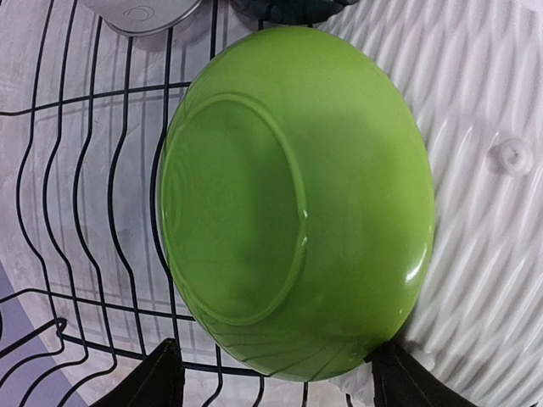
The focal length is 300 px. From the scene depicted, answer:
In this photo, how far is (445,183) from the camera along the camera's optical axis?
7.1 centimetres

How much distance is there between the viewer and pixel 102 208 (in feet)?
0.597

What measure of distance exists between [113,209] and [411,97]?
18.3 cm

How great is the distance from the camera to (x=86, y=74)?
17.2cm

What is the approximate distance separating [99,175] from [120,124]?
3.8 cm

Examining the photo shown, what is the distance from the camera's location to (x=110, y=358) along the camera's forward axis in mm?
200

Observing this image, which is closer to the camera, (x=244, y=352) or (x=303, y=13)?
(x=244, y=352)

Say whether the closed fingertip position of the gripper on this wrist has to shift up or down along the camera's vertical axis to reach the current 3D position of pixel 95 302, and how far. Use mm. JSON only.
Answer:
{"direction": "down", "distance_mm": 24}

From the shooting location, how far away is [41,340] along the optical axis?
8.20 inches

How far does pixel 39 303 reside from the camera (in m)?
0.202

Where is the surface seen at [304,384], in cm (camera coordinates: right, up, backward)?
(2.2, -12.8, -18.6)

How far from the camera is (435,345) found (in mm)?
73

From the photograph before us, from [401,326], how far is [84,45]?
0.253 metres

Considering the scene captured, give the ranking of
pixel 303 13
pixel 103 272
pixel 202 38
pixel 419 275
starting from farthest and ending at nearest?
pixel 103 272 → pixel 202 38 → pixel 303 13 → pixel 419 275

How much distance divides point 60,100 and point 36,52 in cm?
6.4

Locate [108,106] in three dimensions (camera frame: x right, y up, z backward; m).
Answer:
(-0.110, 0.066, -0.173)

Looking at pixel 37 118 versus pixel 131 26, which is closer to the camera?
pixel 131 26

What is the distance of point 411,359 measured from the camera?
70 millimetres

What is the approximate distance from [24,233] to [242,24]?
238mm

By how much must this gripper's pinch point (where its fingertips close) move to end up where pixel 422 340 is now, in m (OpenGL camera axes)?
(0.044, 0.009, 0.018)

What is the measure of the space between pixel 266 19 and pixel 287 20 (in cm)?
1.2

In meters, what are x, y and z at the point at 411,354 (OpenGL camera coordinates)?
(0.042, -0.046, -0.077)

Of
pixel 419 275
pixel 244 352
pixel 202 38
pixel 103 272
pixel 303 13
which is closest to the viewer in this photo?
pixel 419 275

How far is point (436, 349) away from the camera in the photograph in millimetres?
73

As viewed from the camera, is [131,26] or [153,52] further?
[153,52]

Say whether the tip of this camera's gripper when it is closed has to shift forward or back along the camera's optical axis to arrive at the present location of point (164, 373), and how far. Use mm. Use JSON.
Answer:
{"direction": "back", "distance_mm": 21}

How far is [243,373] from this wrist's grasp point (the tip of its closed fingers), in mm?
111
